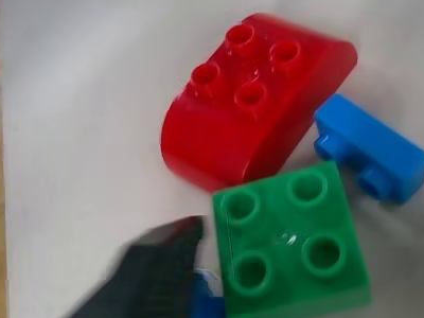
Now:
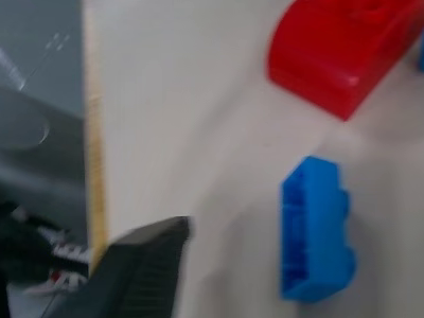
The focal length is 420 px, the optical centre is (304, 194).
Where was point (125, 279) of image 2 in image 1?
on the gripper
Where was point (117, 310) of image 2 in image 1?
on the gripper
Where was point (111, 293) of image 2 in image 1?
on the gripper
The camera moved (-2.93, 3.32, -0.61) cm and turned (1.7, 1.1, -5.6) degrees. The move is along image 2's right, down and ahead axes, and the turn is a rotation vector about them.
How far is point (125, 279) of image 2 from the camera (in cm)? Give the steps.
Same point in image 1: it moves with the camera, so can't triangulate
Estimated depth ≈ 6.6 cm
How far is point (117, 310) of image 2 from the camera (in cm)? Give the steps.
Same point in image 1: it moves with the camera, so can't triangulate
Estimated depth ≈ 6.1 cm
